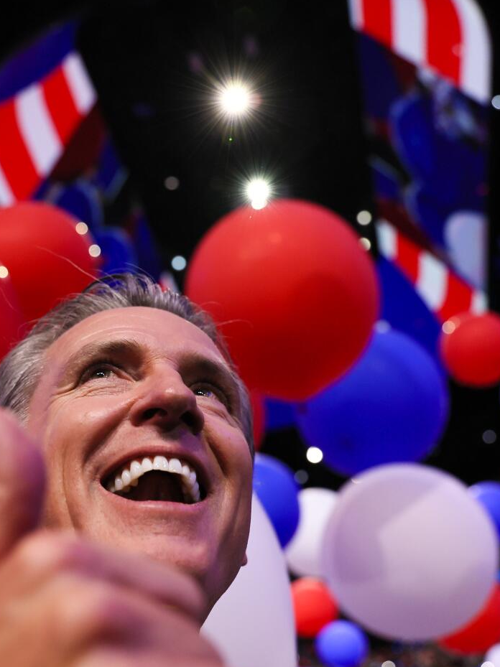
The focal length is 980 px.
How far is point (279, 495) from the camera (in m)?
3.576
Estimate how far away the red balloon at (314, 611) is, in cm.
521.9
